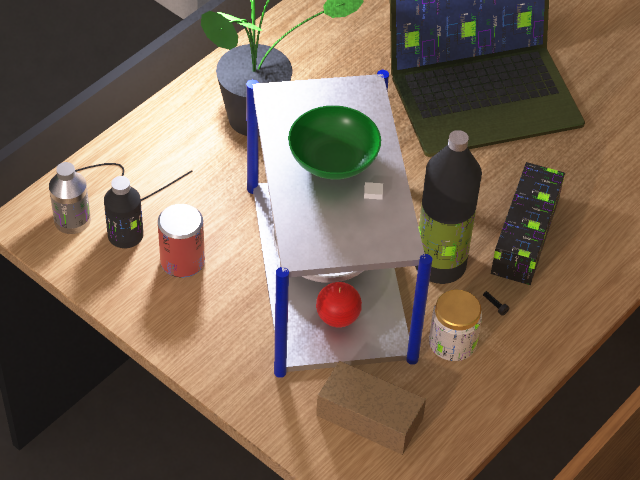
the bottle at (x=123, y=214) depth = 2.62m
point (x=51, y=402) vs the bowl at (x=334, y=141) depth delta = 0.75m
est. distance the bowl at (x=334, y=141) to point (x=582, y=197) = 0.53m
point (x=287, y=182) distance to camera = 2.45m
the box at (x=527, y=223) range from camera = 2.66m
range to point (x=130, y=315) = 2.60m
